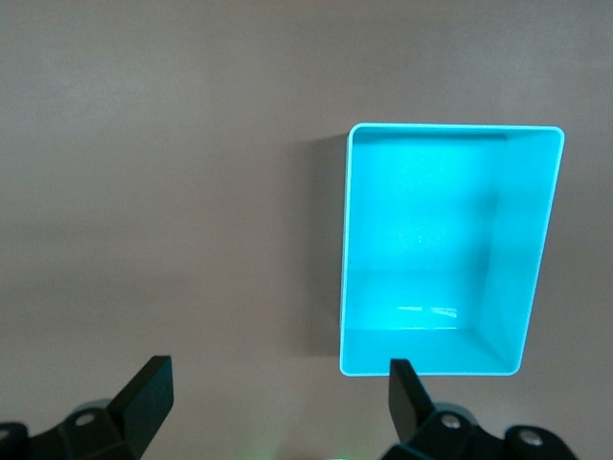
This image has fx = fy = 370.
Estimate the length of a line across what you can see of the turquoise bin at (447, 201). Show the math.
True size ≈ 25.0 cm
Opposite edges: (344, 247), (541, 254)
Size in the image = sqrt((541 - 344)^2 + (254 - 247)^2) = 197 px
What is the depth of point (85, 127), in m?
0.492
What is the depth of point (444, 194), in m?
0.522
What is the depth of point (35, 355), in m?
0.584
